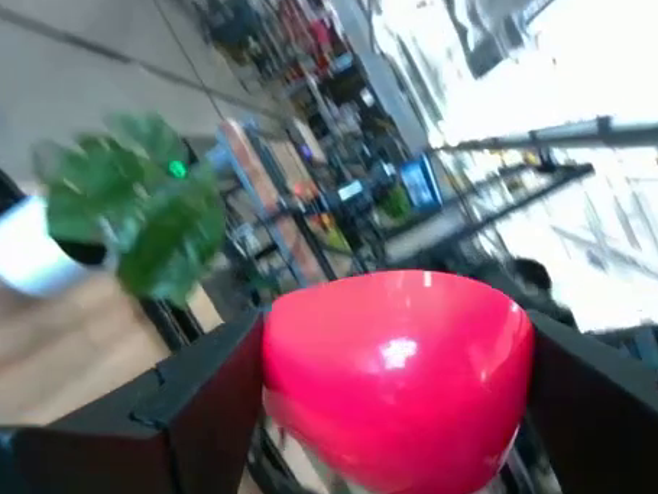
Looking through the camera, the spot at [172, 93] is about 13.4 feet away.
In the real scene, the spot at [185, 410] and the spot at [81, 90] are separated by 10.6 feet, point to point.
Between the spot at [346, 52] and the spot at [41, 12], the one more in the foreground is the spot at [41, 12].
